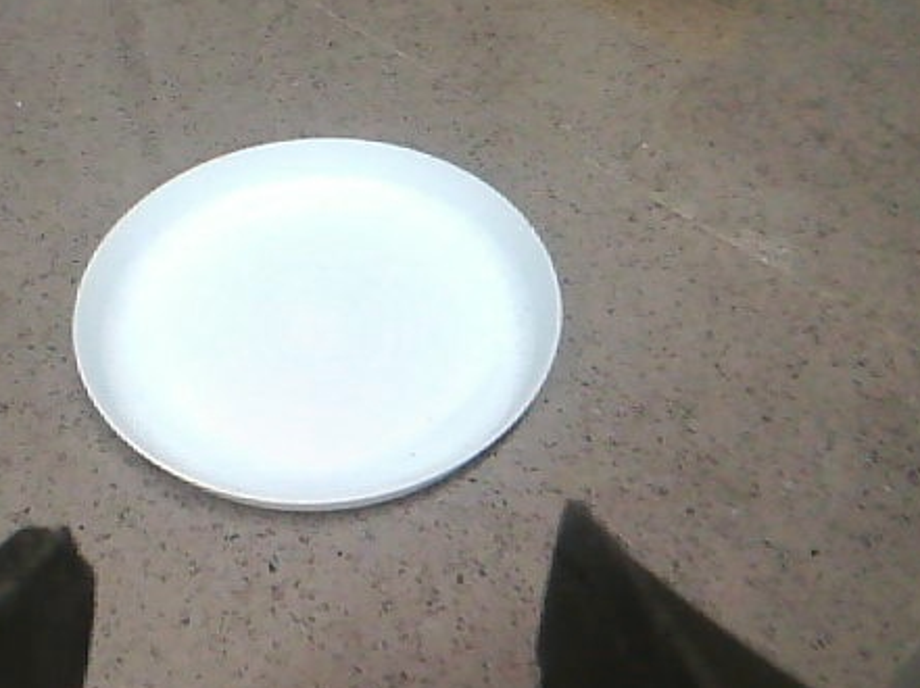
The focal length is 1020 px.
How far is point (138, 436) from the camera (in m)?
0.358
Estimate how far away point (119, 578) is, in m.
0.341
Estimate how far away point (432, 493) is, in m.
0.354
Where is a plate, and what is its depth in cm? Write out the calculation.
Location: (318, 322)
Opposite edges: (74, 324), (560, 324)
Span in the image = 560 − 74 = 486 px
Physical span ≈ 18.1 cm
Depth = focal length × physical span / span in the image = 1020 × 18.1 / 486 = 38.0 cm
